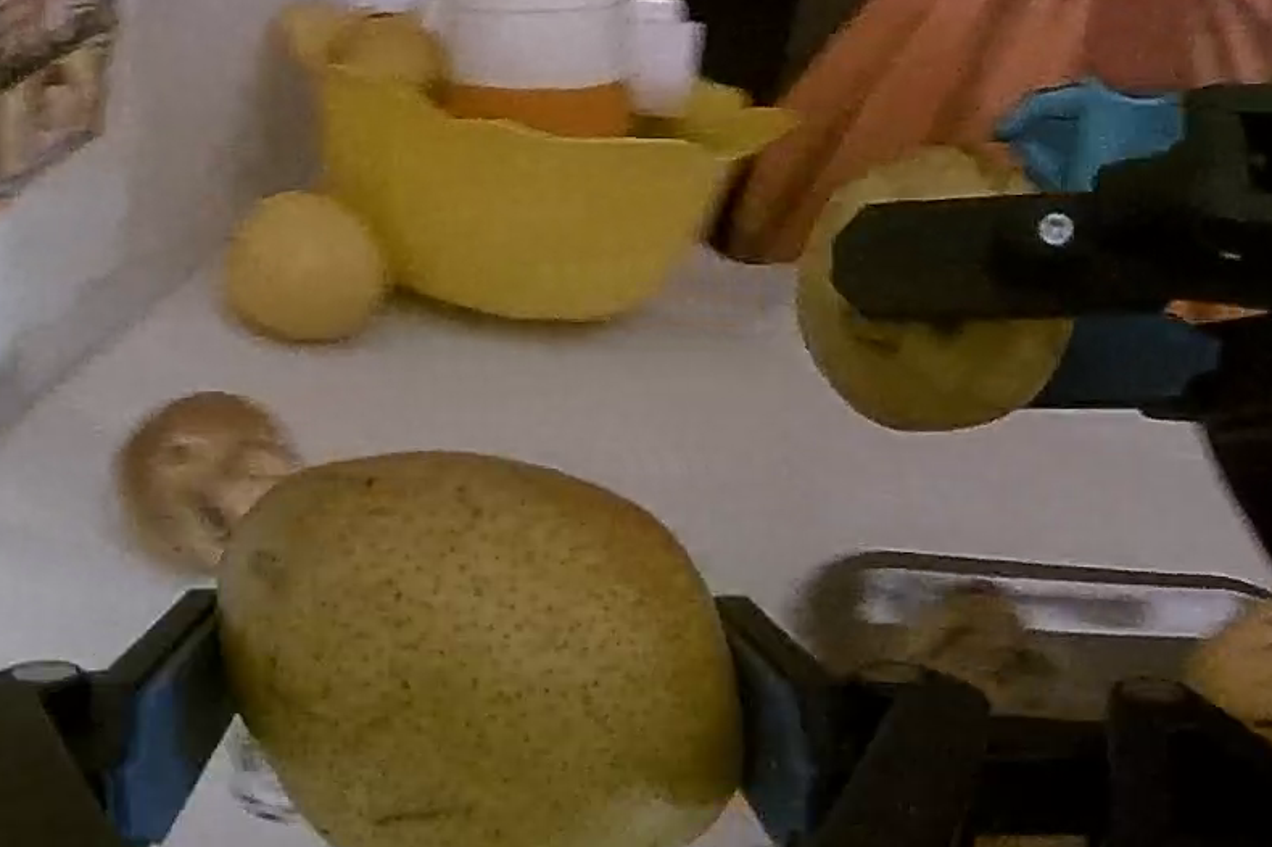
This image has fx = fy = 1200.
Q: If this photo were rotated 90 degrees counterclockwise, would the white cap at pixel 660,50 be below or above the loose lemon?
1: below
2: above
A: 2
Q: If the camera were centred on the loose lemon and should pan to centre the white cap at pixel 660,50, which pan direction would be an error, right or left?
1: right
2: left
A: 2
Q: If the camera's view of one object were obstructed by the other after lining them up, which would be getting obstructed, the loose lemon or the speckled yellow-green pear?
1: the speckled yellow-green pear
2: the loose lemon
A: 2
